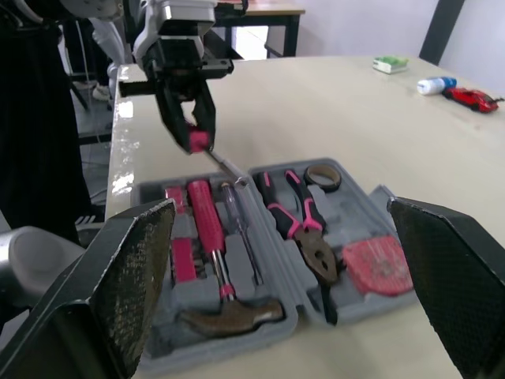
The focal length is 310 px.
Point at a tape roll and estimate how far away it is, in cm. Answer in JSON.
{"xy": [323, 175], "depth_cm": 36.9}
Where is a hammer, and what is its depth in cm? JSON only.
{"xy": [237, 319], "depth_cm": 22.6}
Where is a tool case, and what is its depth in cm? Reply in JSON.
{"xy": [357, 216], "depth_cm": 31.6}
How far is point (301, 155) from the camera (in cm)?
41.7
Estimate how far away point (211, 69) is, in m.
0.283
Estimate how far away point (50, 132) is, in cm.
84.5
